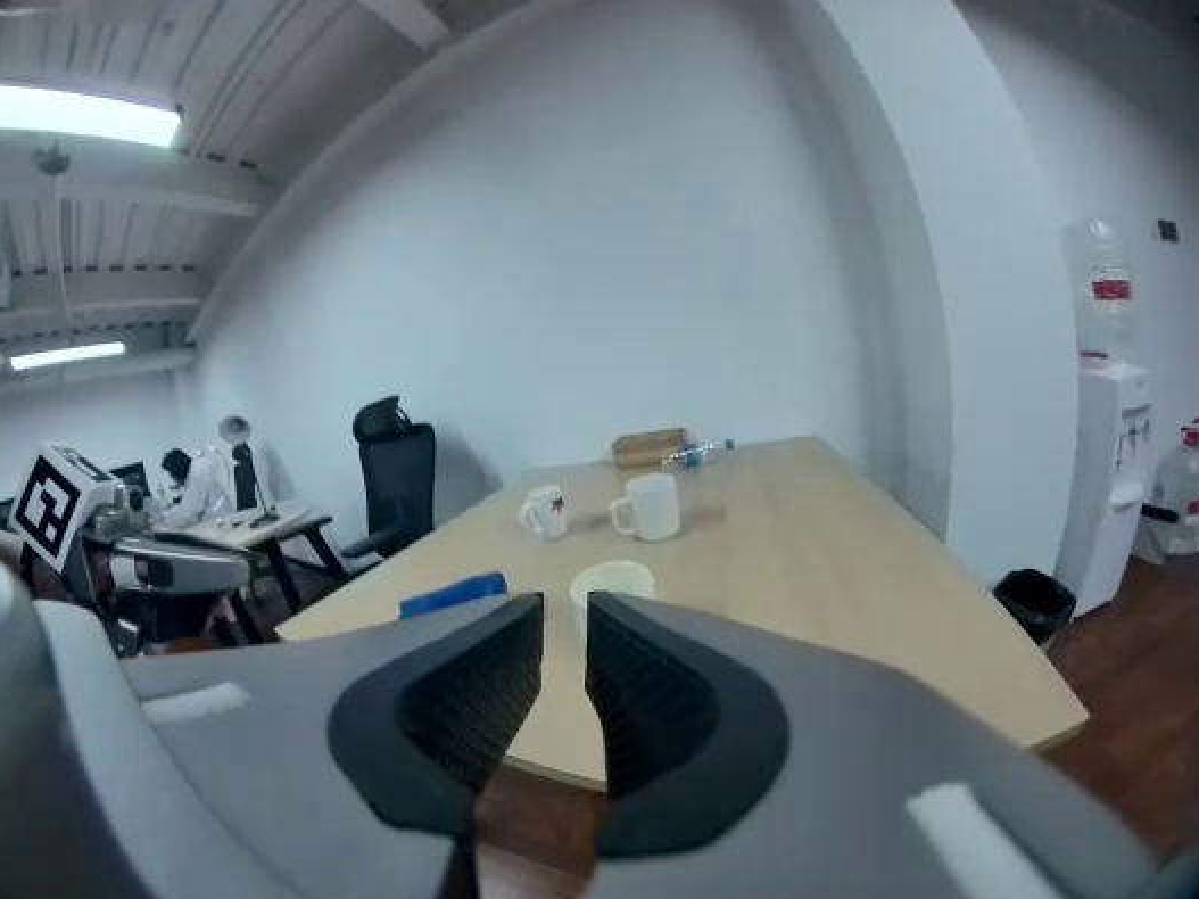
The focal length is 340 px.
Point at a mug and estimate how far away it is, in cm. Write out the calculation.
Position in the image: (649, 515)
Edge pixels: (610, 507), (679, 507)
Size in the image = 679 - 610 = 69 px
Physical size ≈ 11.7 cm
Distance = focal length * physical size / size in the image = 340 * 11.7 / 69 = 57.7 cm
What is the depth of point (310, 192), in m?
1.48
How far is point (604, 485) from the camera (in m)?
0.93
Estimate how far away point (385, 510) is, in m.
1.29
